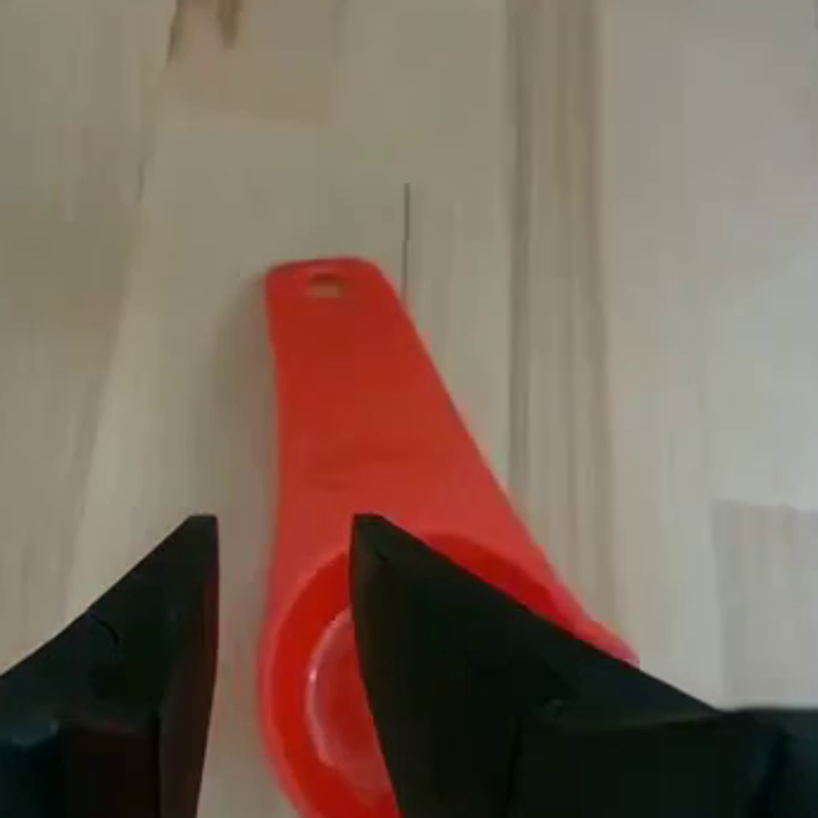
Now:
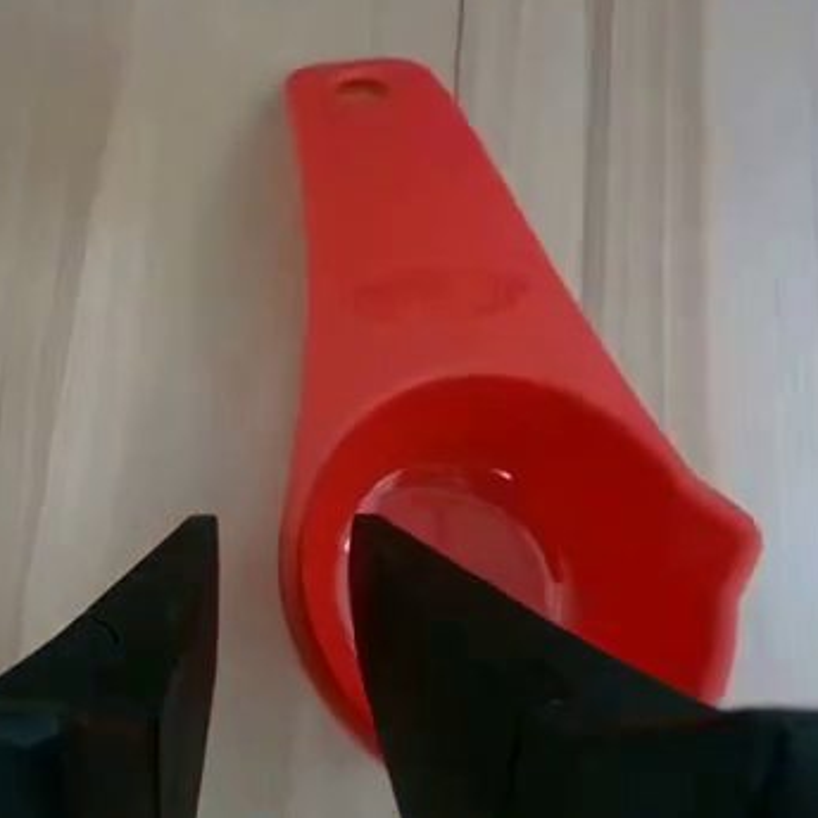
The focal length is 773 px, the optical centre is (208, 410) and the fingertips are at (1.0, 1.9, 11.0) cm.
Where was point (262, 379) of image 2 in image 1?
[244, 528]
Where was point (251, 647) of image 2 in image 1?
[234, 760]
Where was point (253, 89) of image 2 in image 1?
[238, 285]
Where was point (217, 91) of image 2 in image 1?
[209, 284]
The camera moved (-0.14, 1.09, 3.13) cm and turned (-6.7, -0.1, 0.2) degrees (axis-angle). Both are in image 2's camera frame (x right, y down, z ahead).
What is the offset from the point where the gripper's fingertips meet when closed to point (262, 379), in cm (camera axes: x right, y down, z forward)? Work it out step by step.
Match in image 1: (244, 528)
Lens distortion: small
Corrected for the turn = (244, 528) rotated by (6.7, 0.1, -0.2) degrees = (245, 437)
Disparity in y = 437 - 379 = 58 px
Pixels from centre = 437 - 410 = 27 px
Depth = (focal length * move down - pixels from centre * move ahead) / disparity = (773 * 1.09 - 27 * 3.13) / 58 = (842.57 - 84.51) / 58 = 758.06 / 58 = 13.1 cm
Right of the camera = (x - centre x) * depth / focal length = (262 - 208) * 13.1 / 773 = 0.9 cm
Down from the camera = (y - centre y) * depth / focal length = (379 - 410) * 13.1 / 773 = -0.5 cm
Offset = (right, down, depth) - fingertips = (0.9, -0.5, 13.1) - (1.0, 1.9, 11.0) = (-0.1, -2.4, 2.1) cm
If I closed now, would that point be between the fingertips? no
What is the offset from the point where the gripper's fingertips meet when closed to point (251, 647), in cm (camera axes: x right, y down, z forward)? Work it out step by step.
Match in image 1: (234, 760)
Lens distortion: small
Corrected for the turn = (234, 760) rotated by (6.7, 0.1, -0.2) degrees = (235, 656)
Disparity in x = 235 - 251 = -16 px
Pixels from centre = 235 - 208 = 27 px
Depth = (focal length * move right - pixels from centre * move ahead) / disparity = (773 * (-0.14) - 27 * 3.13) / (-16) = (-108.22 - 84.51) / (-16) = -192.73 / (-16) = 12.0 cm
Right of the camera = (x - centre x) * depth / focal length = (251 - 208) * 12.0 / 773 = 0.7 cm
Down from the camera = (y - centre y) * depth / focal length = (647 - 410) * 12.0 / 773 = 3.7 cm
Offset = (right, down, depth) - fingertips = (0.7, 3.7, 12.0) - (1.0, 1.9, 11.0) = (-0.3, 1.8, 1.0) cm
If I closed now, would that point be between the fingertips? no
